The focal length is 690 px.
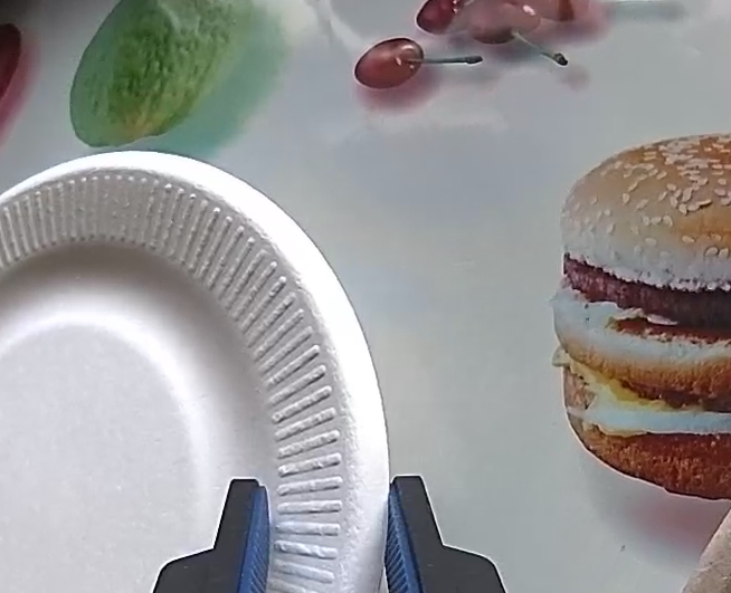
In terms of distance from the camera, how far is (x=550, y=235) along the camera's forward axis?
15.1 centimetres

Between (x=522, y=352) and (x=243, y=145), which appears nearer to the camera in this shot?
(x=522, y=352)

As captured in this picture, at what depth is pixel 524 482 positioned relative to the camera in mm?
134

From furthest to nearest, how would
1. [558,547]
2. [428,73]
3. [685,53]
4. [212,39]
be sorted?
[212,39]
[428,73]
[685,53]
[558,547]

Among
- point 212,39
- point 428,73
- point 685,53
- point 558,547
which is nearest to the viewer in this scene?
point 558,547

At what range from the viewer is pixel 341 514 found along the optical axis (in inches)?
4.77

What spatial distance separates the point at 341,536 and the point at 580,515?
0.048 meters

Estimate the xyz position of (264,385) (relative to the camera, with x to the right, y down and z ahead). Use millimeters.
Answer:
(-21, 19, 143)

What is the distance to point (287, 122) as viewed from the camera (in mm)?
187

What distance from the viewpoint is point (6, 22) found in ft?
0.873

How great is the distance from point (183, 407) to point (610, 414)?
0.094 meters

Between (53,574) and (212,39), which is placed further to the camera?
(212,39)

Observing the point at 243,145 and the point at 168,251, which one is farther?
the point at 243,145

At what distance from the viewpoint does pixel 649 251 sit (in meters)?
0.143

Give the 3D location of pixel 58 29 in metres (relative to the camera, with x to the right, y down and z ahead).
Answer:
(-0.123, -0.111, 0.246)

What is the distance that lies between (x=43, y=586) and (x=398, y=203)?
13.0cm

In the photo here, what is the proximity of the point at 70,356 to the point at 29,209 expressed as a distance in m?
0.046

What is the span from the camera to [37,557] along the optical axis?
15.0cm

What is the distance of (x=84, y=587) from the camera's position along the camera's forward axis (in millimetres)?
144

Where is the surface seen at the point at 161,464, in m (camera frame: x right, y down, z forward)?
(-0.047, 0.038, 0.150)

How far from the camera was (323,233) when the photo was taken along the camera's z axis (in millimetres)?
170

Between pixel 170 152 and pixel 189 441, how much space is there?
9.2 centimetres

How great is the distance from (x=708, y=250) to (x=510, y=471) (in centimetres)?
6.5
